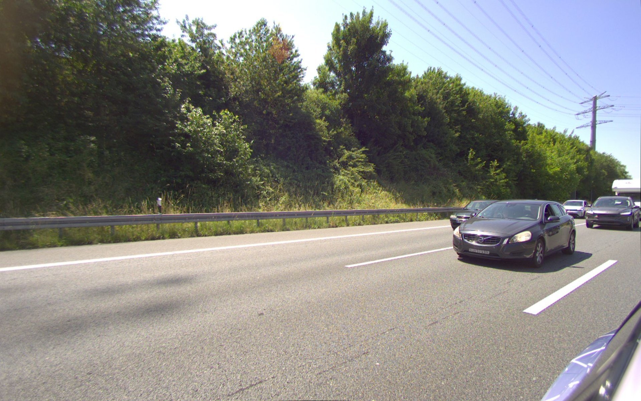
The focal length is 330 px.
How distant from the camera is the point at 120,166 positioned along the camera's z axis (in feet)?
51.8

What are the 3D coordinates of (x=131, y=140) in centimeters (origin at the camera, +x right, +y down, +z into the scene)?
(-1020, -297, 1825)

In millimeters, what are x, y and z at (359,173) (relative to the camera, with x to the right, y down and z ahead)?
(3374, -1719, 25850)

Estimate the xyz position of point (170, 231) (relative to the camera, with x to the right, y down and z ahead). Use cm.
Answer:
(-513, 116, 1165)

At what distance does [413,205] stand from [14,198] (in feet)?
72.9

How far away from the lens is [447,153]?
3781 centimetres

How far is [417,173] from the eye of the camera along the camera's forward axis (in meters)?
32.8

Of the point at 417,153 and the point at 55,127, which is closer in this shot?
the point at 55,127

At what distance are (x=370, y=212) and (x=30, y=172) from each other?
15.5 m

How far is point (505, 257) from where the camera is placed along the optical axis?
7070mm

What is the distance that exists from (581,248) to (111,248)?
1349 cm

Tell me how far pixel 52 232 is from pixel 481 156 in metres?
39.0

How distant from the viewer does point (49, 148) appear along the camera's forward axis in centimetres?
1461

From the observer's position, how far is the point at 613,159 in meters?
72.4

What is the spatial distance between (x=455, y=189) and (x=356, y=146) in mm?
11676

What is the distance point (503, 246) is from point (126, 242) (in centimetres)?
1062

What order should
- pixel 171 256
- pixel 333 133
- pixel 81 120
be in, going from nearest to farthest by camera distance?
pixel 171 256, pixel 81 120, pixel 333 133

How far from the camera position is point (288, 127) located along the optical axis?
24019mm

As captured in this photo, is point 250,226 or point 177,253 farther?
point 250,226

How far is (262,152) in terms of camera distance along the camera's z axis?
23224mm

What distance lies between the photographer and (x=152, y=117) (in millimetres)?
18137

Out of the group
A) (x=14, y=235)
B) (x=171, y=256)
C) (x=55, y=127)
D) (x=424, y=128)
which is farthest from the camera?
(x=424, y=128)

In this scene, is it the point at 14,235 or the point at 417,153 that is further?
the point at 417,153
